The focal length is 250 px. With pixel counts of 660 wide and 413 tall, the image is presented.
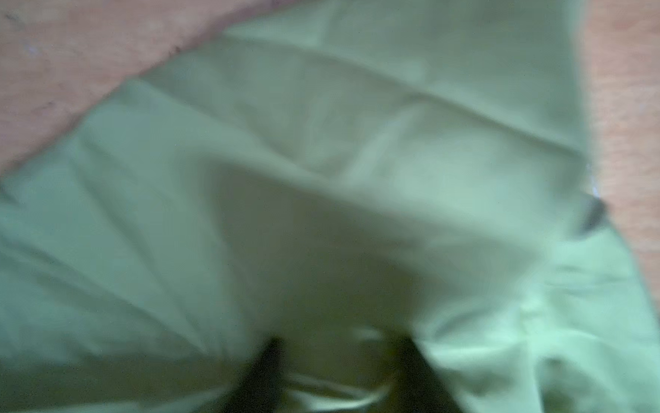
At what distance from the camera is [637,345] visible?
94 mm

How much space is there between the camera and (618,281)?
0.101 m

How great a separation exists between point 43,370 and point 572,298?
20.6 cm

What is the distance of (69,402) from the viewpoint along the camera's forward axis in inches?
3.80

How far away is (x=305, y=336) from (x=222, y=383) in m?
0.035

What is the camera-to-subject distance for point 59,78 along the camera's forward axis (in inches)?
3.77

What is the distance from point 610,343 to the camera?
0.313 feet

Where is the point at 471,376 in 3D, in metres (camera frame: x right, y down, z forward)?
(0.054, 0.061, 0.092)

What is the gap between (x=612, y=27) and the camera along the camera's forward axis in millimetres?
104

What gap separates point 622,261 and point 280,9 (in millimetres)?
171

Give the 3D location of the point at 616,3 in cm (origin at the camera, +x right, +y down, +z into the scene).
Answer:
(12.3, -8.2, 10.4)

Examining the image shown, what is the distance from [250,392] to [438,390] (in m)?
0.052

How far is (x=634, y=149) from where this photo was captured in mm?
106

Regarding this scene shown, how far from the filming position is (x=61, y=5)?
9.5 centimetres

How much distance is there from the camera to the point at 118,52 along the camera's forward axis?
0.096 meters

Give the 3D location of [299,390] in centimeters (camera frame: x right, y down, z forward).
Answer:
(-1.1, 6.4, 9.2)

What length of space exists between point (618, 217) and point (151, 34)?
0.666 ft

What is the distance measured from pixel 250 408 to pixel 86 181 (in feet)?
0.308
